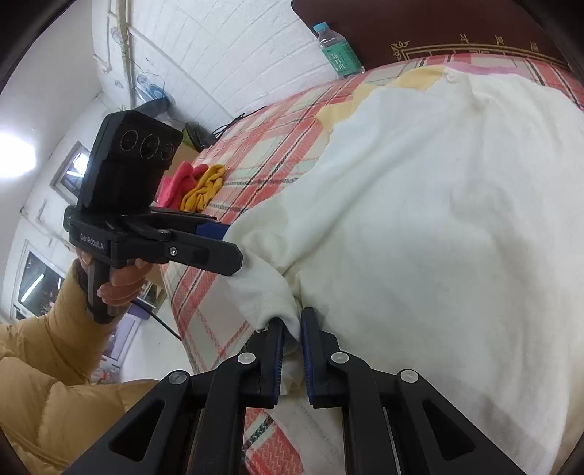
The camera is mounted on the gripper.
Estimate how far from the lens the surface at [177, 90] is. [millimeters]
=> 789 mm
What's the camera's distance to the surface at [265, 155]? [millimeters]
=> 333 mm
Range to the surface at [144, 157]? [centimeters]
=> 14.8 cm
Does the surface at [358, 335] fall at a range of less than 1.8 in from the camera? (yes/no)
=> No
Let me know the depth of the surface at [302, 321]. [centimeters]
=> 10.7 cm
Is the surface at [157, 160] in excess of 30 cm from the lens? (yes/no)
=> No
